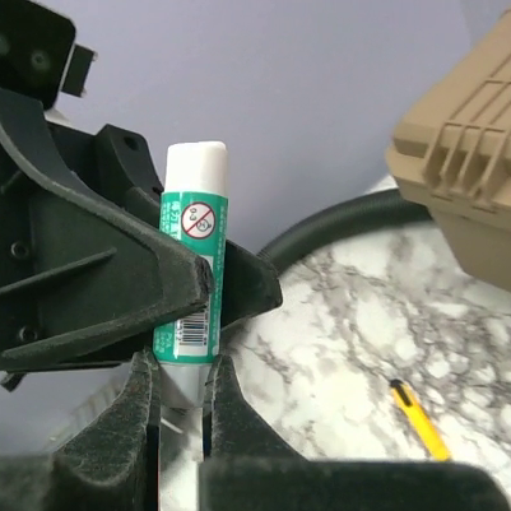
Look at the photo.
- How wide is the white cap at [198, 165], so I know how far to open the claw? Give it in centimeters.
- 1.7 cm
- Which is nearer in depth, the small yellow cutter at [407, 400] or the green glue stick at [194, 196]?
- the green glue stick
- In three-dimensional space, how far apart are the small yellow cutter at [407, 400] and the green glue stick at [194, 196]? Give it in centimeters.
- 43.3 cm
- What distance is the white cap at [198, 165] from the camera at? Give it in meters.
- 0.136 m
